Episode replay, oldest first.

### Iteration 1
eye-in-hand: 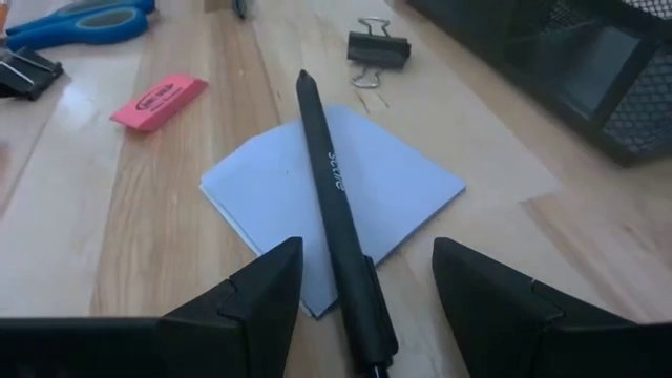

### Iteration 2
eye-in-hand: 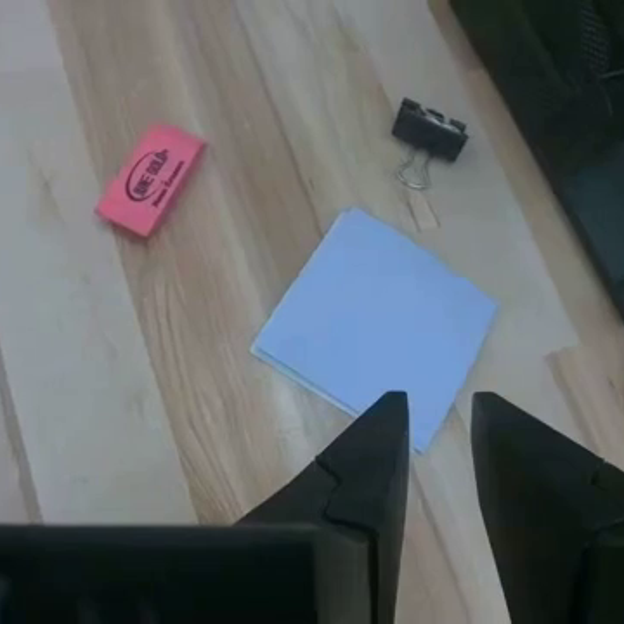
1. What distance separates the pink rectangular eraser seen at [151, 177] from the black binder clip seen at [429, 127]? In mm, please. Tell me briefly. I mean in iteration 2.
About 119mm apart.
